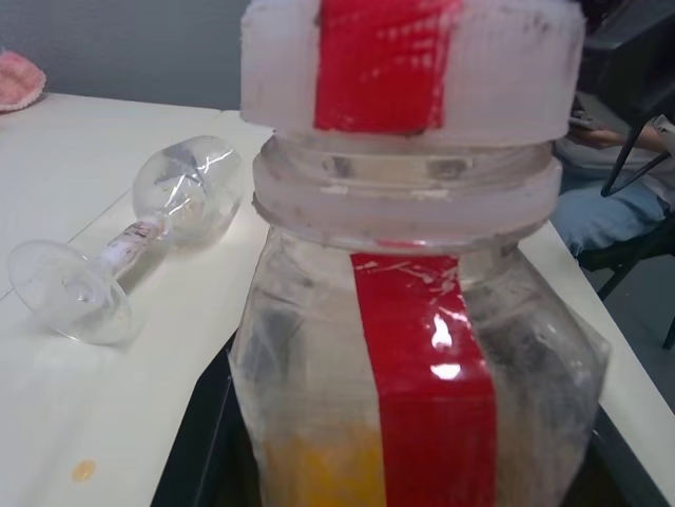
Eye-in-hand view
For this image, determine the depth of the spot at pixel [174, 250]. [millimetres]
About 324 millimetres.
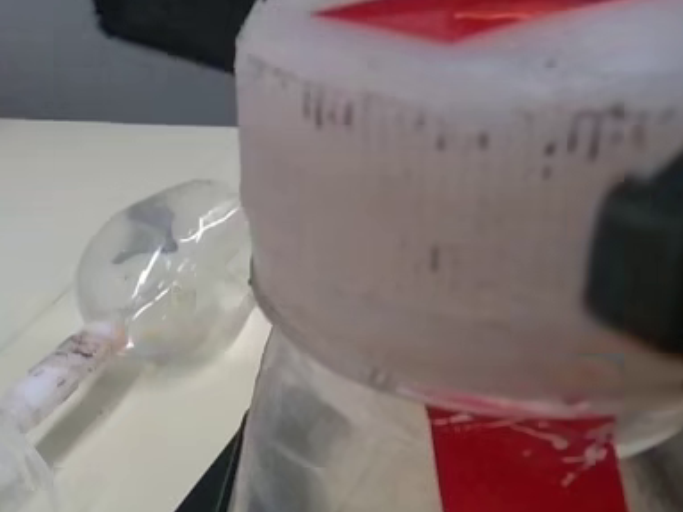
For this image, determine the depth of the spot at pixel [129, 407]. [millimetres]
About 314 millimetres.
